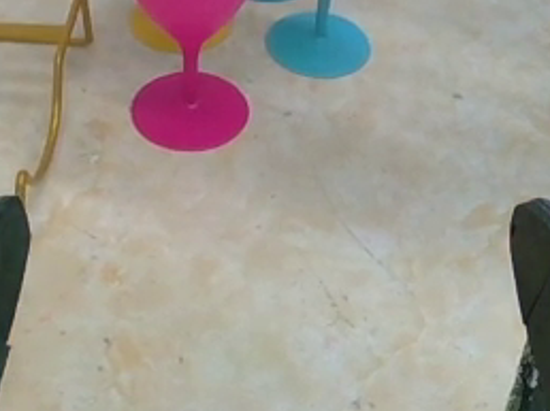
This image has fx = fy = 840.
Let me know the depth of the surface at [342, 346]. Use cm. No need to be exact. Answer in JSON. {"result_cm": 43}
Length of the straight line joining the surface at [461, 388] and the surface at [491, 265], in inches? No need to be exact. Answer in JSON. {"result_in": 3}
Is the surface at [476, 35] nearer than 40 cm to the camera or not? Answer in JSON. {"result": false}
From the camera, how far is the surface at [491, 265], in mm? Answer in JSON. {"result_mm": 466}
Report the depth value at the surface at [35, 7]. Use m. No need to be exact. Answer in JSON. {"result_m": 0.59}
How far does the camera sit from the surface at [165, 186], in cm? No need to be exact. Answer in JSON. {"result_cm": 49}
